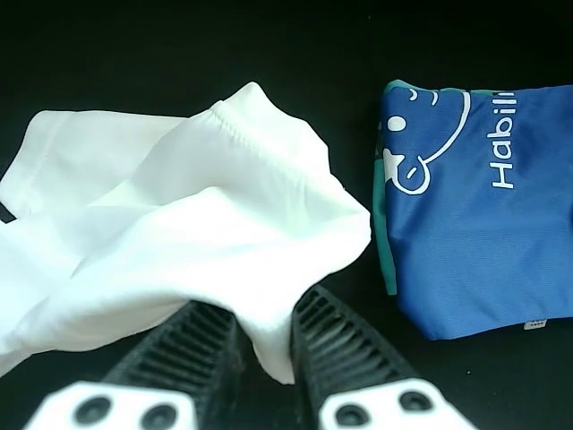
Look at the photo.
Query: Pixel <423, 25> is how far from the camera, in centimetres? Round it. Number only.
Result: 31
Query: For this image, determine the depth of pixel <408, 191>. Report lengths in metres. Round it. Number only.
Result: 0.26
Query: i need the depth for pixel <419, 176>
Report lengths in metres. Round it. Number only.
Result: 0.26
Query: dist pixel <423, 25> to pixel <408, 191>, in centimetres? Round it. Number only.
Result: 15
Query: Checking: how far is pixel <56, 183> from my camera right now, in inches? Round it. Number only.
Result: 10
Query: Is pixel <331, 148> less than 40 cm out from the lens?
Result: Yes
